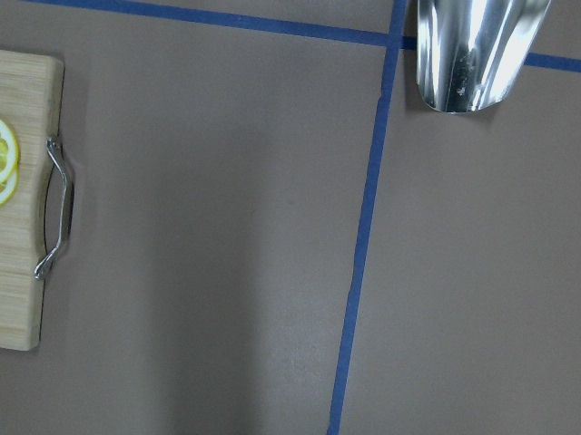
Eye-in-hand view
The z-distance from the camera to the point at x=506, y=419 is 35cm.
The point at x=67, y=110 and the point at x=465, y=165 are 32cm apart.
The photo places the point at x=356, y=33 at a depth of 33cm.
